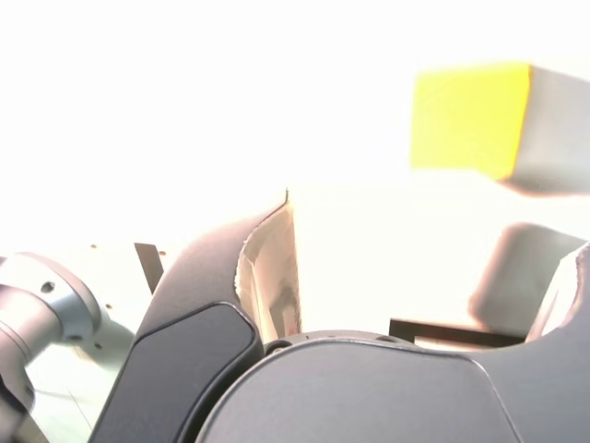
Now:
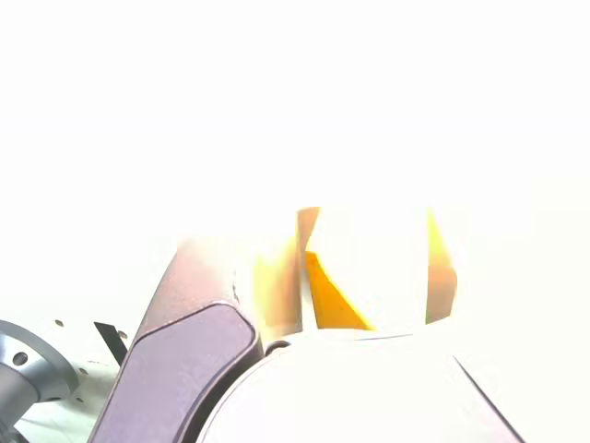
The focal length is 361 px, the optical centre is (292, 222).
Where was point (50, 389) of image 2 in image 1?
[73, 325]
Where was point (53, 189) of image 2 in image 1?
[122, 82]
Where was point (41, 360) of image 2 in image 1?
[70, 291]
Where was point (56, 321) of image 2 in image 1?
[92, 246]
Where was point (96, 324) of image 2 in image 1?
[136, 245]
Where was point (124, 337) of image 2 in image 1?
[165, 257]
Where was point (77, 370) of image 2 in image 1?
[103, 307]
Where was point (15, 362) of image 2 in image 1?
[43, 290]
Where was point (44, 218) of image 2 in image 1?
[105, 118]
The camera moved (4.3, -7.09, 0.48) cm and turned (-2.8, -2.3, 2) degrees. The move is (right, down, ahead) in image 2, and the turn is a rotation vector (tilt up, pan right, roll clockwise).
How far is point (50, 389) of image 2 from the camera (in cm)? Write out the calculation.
Match in image 1: (73, 325)
Lens distortion: small
Without the rotation = (73, 325) rotated by (2.8, 2.3, -2) degrees = (98, 311)
Shift in y = 311 - 389 = -78 px
Pixels from centre = 311 - 222 = 89 px
Depth = (focal length × move down - pixels from centre × move ahead) / shift = (361 × (-7.09) - 89 × 0.48) / (-78) = (-2559.49 - 42.72) / (-78) = -2602.21 / (-78) = 33.4 cm
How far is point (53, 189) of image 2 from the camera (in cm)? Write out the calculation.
Match in image 1: (122, 82)
Lens distortion: small
Without the rotation = (122, 82) rotated by (2.8, 2.3, -2) degrees = (131, 70)
Shift in y = 70 - 189 = -119 px
Pixels from centre = 70 - 222 = -152 px
Depth = (focal length × move down - pixels from centre × move ahead) / shift = (361 × (-7.09) - (-152) × 0.48) / (-119) = (-2559.49 - (-72.96)) / (-119) = -2486.53 / (-119) = 20.9 cm
